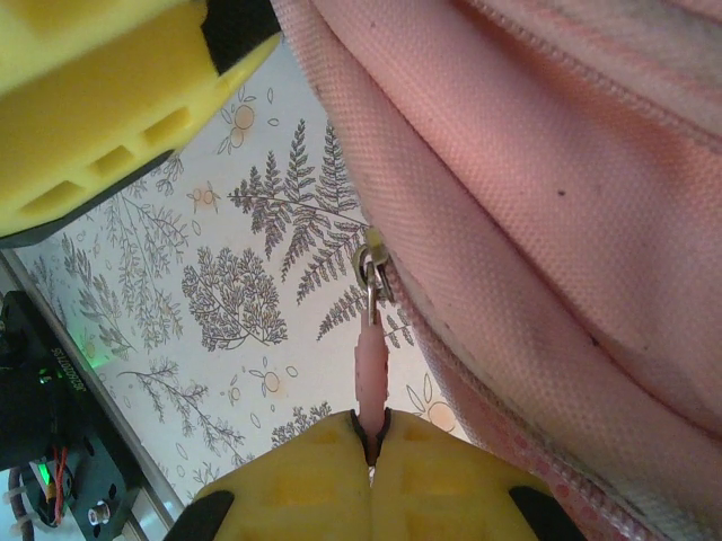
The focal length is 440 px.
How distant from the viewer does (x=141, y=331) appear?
0.834ft

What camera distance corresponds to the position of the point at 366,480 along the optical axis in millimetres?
66

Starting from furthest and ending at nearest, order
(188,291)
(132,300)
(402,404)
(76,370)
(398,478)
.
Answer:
(76,370) > (132,300) > (188,291) > (402,404) > (398,478)

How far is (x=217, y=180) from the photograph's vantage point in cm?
21.5

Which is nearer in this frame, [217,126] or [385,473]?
[385,473]

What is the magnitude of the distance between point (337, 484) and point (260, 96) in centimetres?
17.7

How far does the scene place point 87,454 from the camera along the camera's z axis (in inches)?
10.87

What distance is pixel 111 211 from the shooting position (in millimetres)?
269

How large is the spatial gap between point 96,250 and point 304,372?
182mm

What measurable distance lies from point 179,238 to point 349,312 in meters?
0.11

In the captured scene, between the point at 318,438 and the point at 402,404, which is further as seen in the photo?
the point at 402,404

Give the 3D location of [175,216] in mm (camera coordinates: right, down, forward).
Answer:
(-101, -28, 234)

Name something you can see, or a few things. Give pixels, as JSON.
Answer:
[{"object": "metal slider", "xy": [371, 271]}]

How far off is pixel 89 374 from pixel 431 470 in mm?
295

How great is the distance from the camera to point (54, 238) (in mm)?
311

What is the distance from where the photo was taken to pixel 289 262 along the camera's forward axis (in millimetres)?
190

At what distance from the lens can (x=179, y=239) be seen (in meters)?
0.23

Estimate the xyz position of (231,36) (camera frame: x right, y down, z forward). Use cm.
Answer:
(-2.2, -3.8, 7.1)
